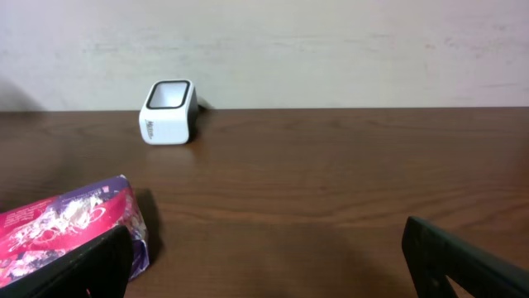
Horizontal alignment with the white barcode scanner at (169, 110) requires moving which way, left or right?
A) right
B) left
B
What's the along-axis gap between the gripper tips and the white barcode scanner at (169, 110)?
A) 38.1 cm
B) 26.1 cm
A
